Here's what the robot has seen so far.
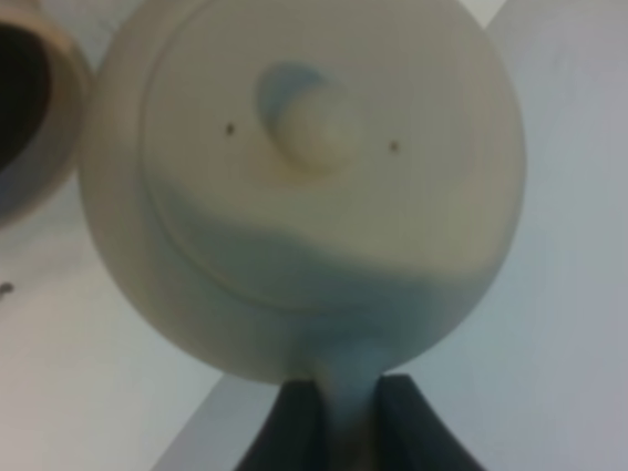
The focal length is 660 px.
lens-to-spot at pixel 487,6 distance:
14.5 in
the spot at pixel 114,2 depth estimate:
7.3 in
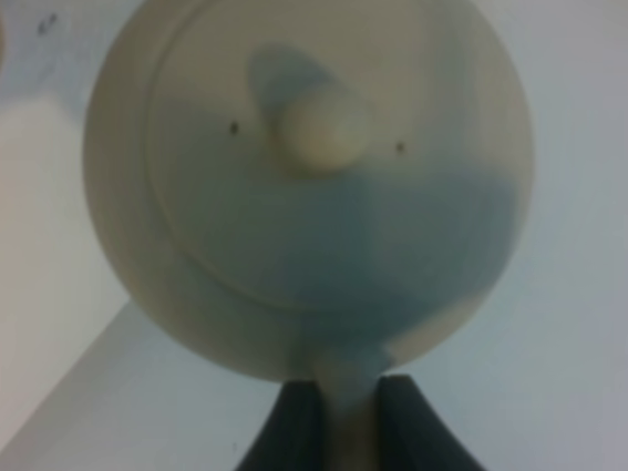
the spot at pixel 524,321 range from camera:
16.0 in
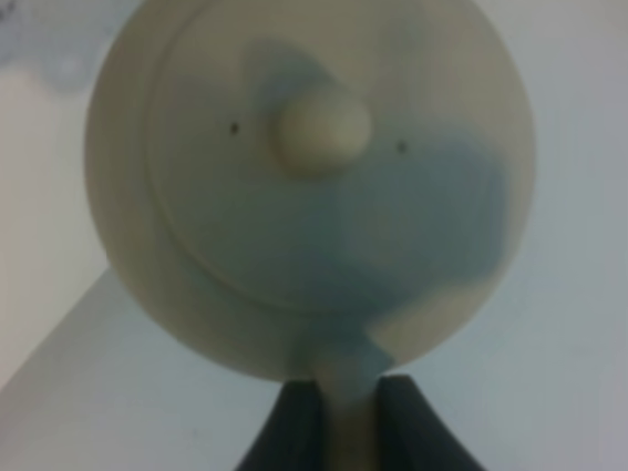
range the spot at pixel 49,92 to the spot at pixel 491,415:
12.3 in
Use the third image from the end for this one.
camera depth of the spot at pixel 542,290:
15.2 in
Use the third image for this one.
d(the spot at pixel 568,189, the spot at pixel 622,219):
1.4 in
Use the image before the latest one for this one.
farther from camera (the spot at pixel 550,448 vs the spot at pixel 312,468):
the spot at pixel 550,448
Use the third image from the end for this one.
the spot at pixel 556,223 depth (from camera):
15.2 in
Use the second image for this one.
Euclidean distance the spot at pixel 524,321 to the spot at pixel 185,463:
9.4 in
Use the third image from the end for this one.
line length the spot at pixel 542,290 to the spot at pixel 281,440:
12.7 in
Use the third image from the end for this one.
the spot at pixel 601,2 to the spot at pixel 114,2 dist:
12.1 in
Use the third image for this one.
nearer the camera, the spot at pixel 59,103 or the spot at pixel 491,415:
the spot at pixel 59,103
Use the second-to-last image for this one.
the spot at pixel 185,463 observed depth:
17.7 in
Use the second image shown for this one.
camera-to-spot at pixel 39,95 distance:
9.3 in
